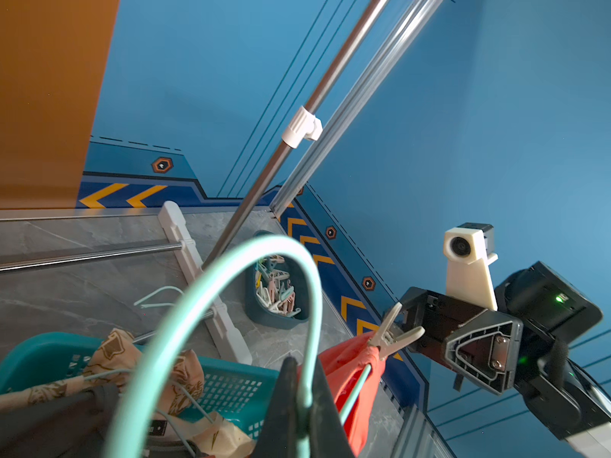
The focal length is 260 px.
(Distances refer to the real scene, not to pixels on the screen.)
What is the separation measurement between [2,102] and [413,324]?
23.49 inches

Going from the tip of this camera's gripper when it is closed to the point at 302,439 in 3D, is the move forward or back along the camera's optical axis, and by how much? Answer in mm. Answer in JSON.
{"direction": "back", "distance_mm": 30}

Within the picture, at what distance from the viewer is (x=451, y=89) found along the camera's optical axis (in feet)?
2.084

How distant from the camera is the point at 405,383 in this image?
757 millimetres

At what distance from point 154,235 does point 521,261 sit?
2.729ft

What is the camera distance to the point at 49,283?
0.400 meters

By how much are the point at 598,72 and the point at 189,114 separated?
803 millimetres

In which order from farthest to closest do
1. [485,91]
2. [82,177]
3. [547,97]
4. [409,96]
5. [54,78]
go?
[409,96]
[485,91]
[547,97]
[82,177]
[54,78]

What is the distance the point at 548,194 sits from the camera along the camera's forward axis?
549mm

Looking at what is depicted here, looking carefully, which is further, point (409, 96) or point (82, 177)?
point (409, 96)

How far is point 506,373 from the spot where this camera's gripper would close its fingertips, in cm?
24.7

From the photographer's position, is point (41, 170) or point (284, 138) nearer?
point (284, 138)

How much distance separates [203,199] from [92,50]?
16.44 inches

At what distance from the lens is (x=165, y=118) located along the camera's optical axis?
494mm

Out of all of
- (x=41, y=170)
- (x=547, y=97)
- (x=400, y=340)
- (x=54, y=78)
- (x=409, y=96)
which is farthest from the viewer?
(x=409, y=96)

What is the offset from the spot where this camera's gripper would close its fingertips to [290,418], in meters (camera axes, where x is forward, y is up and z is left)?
(-0.029, 0.003, 0.003)

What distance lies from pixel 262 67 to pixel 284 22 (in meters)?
0.088

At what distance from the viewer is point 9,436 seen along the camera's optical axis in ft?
0.701

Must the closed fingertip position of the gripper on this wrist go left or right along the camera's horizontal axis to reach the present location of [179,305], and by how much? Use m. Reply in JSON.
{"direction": "left", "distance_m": 0.022}

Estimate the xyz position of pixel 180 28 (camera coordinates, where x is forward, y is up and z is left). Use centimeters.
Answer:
(39.7, 29.7, 19.8)

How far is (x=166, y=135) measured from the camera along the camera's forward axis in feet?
1.714

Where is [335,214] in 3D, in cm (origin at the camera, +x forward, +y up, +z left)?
(85.8, 4.6, -9.7)

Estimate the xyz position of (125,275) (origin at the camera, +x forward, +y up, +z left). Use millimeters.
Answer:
(478, -81, 337)

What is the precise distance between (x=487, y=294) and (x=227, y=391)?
1.243ft

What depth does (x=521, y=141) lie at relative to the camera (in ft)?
1.858

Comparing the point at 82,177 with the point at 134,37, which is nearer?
the point at 134,37

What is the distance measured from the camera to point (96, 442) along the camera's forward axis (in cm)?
27.8
